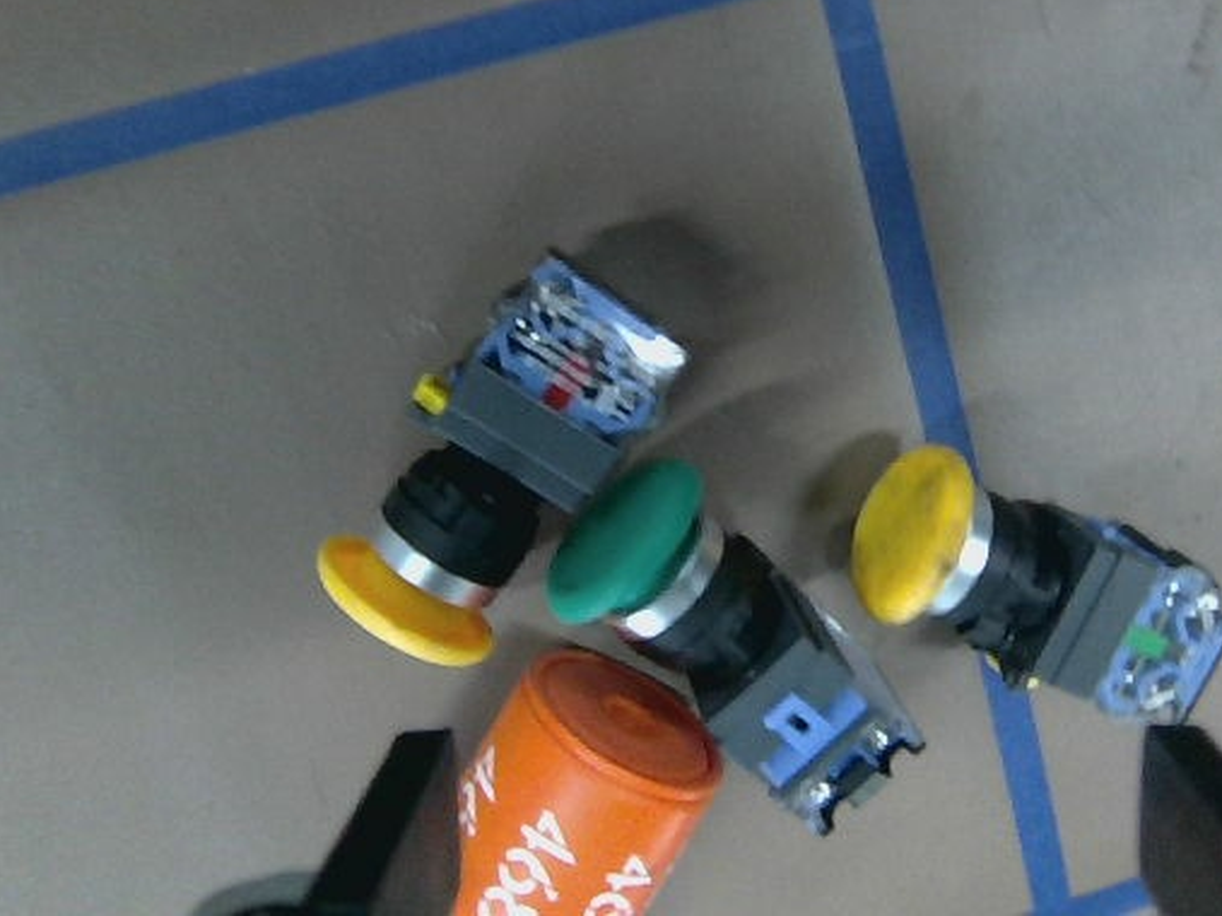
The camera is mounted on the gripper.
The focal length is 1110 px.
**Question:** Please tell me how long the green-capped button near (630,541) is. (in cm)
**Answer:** It measures roughly 3.7 cm.

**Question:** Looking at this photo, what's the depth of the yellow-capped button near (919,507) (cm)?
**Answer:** The camera is 22.4 cm from the yellow-capped button near (919,507).

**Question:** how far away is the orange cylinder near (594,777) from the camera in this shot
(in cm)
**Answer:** Depth: 20.7 cm.

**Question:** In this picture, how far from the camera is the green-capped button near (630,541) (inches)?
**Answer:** The depth is 8.1 in.

